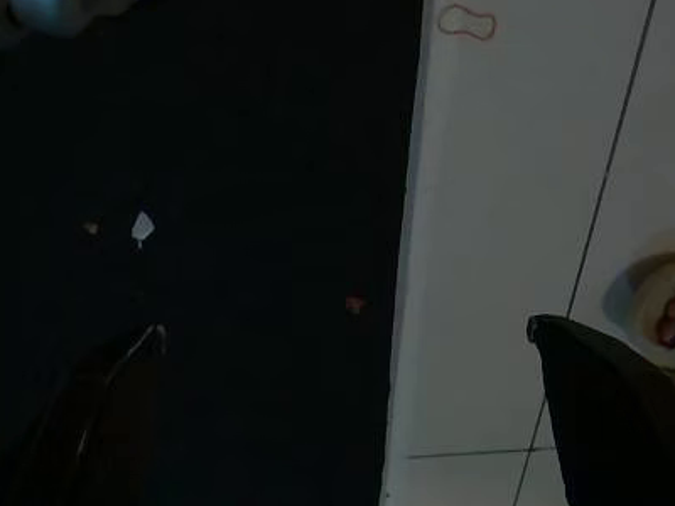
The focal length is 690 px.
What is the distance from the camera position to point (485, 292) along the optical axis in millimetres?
751

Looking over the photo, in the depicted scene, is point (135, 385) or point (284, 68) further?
point (284, 68)

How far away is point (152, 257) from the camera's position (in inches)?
26.42

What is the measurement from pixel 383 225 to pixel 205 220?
0.178 m

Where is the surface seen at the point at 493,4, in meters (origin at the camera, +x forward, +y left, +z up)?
(0.610, -0.137, 0.219)

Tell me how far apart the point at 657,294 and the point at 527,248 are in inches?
6.18

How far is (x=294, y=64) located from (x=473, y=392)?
17.37 inches

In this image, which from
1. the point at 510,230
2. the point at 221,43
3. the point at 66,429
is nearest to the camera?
the point at 66,429

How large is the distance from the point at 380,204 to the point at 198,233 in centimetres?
18.2

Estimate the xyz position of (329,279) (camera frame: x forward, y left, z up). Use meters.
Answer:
(0.714, 0.009, -0.027)

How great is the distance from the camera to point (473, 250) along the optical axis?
28.45 inches

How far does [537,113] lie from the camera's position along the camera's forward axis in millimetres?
665

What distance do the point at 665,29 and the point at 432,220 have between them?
275 millimetres

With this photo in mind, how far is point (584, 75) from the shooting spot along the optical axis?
655 mm

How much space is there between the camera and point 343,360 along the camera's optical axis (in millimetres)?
770

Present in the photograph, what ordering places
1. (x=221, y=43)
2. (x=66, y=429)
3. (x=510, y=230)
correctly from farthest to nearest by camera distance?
(x=510, y=230), (x=221, y=43), (x=66, y=429)

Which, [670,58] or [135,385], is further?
[670,58]

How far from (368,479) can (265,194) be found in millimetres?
418

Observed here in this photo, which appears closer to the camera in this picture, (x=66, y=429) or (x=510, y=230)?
(x=66, y=429)

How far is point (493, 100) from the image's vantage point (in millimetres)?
651

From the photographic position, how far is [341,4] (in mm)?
587

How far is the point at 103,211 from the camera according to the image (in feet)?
2.098

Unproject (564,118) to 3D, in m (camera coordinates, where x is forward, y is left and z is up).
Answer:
(0.672, -0.217, 0.129)
